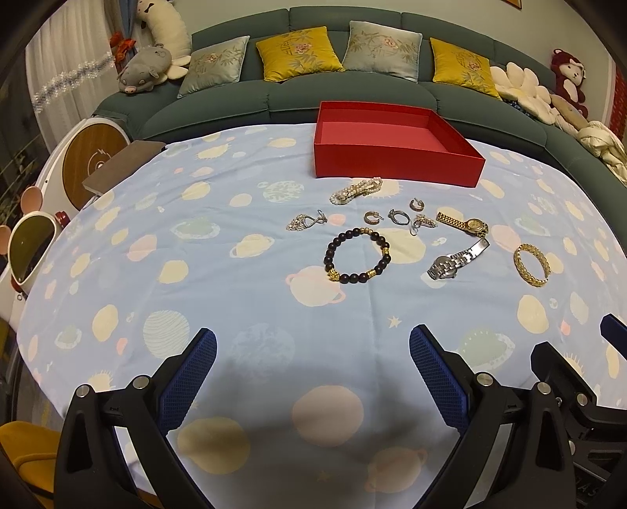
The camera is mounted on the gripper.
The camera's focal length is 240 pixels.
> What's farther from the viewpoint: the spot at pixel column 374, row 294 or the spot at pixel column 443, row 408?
The spot at pixel column 374, row 294
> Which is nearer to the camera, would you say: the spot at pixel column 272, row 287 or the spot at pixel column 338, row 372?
The spot at pixel column 338, row 372
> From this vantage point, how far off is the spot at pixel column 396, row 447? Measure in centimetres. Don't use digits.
Twelve centimetres
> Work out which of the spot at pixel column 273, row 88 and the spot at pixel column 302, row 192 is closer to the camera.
The spot at pixel column 302, row 192
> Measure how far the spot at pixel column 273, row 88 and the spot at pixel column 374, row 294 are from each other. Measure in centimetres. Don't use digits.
One hundred four centimetres
